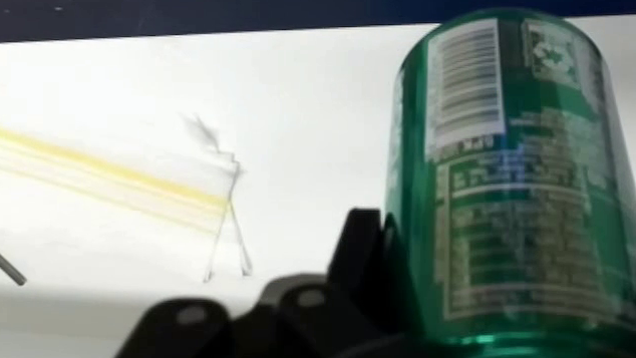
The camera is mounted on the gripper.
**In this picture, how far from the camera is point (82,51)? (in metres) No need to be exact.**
0.31 m

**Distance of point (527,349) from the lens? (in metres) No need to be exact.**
0.12 m

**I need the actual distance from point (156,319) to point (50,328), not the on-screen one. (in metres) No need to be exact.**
0.53 m

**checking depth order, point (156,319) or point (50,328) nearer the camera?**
point (156,319)

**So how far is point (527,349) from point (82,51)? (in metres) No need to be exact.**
0.25 m

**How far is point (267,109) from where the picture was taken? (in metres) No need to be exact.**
0.31 m

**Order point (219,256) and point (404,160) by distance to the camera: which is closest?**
point (404,160)

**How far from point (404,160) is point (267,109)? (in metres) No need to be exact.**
0.16 m

